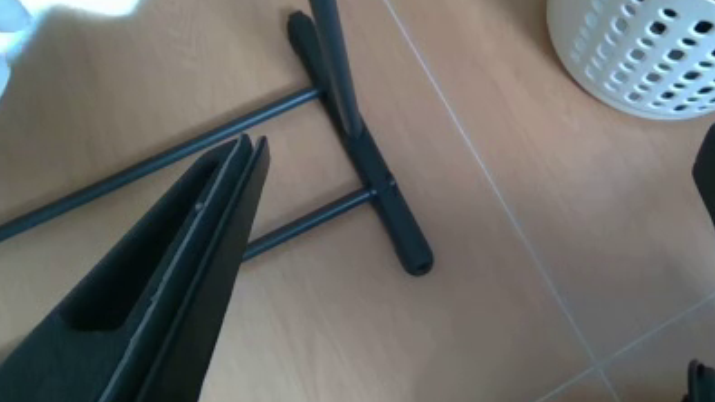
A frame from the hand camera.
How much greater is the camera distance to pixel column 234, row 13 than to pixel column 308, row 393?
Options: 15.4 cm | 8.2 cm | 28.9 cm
15.4 cm
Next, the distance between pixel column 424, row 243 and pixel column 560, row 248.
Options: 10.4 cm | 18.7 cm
18.7 cm
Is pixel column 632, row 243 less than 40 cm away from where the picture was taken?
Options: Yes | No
No
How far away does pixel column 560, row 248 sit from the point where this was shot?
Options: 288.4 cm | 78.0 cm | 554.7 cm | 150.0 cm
78.0 cm
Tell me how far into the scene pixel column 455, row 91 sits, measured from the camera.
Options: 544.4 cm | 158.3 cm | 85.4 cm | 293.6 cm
85.4 cm
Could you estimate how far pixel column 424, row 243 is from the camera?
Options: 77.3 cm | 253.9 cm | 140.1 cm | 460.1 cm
77.3 cm
